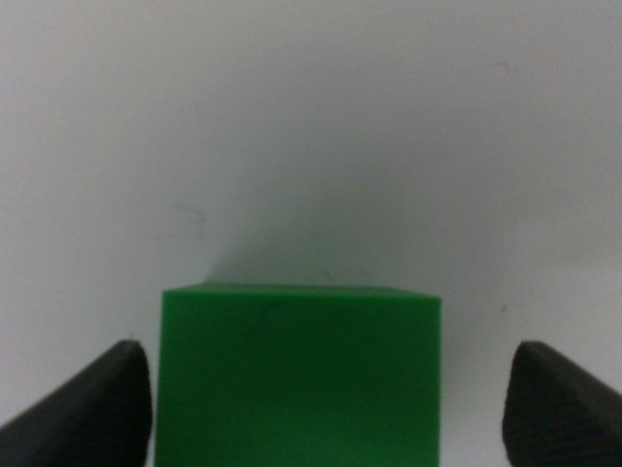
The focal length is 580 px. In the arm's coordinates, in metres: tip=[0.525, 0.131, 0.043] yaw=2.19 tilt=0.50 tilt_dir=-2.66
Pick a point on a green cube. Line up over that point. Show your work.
Green cube: pixel (302, 376)
Going straight down, the gripper lands at: (323, 394)
Gap right in the image ≈ -0.006 m
Gap up in the image ≈ 0.005 m
Image right, in the arm's axes = (cos(yaw), sin(yaw)) = (cos(2.19), sin(2.19)) = (-0.580, 0.814)
Image up, in the arm's axes = (-sin(yaw), cos(yaw)) = (-0.814, -0.580)
Move = gap right × image right + gap up × image up = -0.006 × (-0.580, 0.814) + 0.005 × (-0.814, -0.580) = (-0.001, -0.008) m
Goal = tip + move = (0.525, 0.131) + (-0.001, -0.008) = (0.524, 0.123) m
Length of the move = √((-0.001)² + (-0.008)²) = 0.008 m
Already lined up (within 0.02 m)? 0.008 < 0.02, so yes
